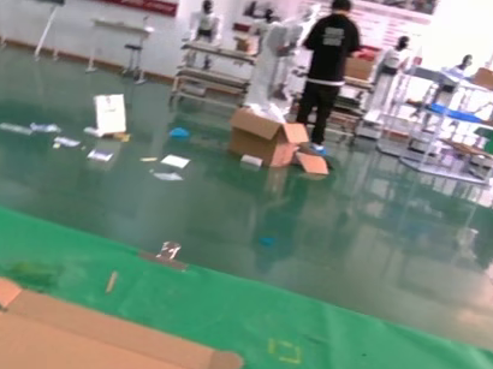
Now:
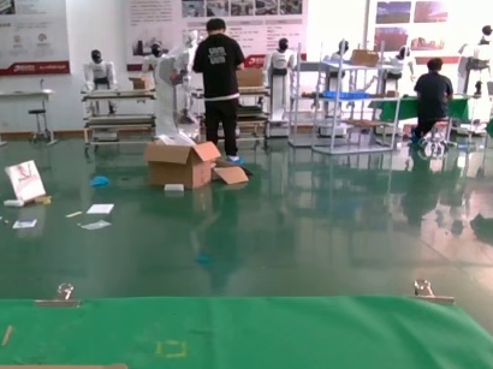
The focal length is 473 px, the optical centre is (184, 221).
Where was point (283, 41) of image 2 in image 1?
[403, 39]
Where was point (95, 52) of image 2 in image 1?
[207, 2]
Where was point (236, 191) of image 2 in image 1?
[311, 181]
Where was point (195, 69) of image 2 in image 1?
[306, 45]
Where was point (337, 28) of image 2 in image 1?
[463, 39]
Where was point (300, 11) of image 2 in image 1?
[430, 11]
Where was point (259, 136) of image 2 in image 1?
[347, 131]
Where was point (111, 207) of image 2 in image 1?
[186, 162]
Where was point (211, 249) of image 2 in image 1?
[273, 233]
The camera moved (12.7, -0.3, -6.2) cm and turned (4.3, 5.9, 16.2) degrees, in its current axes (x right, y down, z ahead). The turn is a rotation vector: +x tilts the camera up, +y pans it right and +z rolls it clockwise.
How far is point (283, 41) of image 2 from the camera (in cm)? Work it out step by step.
Match in image 1: (403, 39)
Lens distortion: small
With the camera's turn undone = (403, 39) rotated by (-4.3, -5.9, -16.2) degrees = (292, 40)
Parallax in x = 292 - 283 = 9 px, too small to triangulate
Estimated depth: about 695.9 cm
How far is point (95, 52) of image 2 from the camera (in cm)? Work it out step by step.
Match in image 1: (207, 2)
Lens distortion: small
With the camera's turn undone = (207, 2) rotated by (-4.3, -5.9, -16.2) degrees = (103, 51)
Parallax in x = 103 - 95 = 8 px, too small to triangulate
Estimated depth: about 713.9 cm
